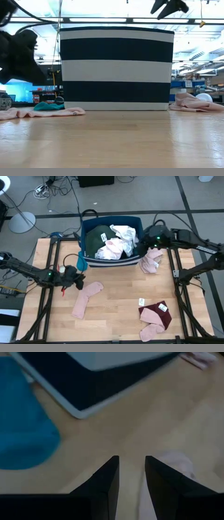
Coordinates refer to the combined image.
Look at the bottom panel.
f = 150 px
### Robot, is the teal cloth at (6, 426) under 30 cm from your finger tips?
Yes

